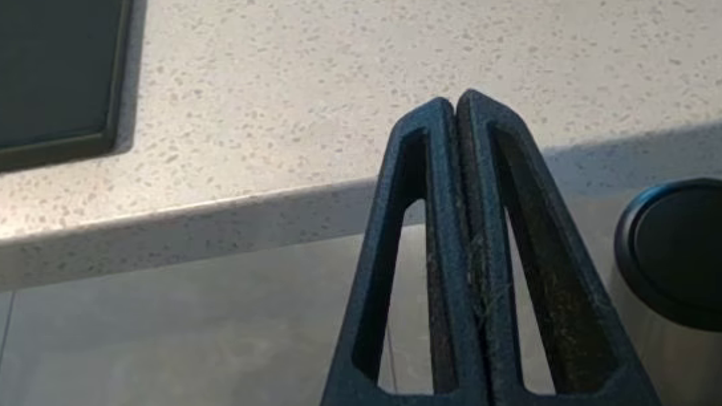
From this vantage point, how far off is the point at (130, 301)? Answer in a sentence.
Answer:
I'd say 52.3 inches.
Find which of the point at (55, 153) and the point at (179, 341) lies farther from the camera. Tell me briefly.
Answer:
The point at (179, 341).
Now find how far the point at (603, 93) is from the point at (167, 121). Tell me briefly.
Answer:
Looks like 7.8 inches.
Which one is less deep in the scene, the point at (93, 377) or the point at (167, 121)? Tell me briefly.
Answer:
the point at (167, 121)
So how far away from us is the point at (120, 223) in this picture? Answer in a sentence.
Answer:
I'd estimate 14.5 inches.
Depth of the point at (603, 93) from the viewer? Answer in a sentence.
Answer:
The point at (603, 93) sits about 14.6 inches away.
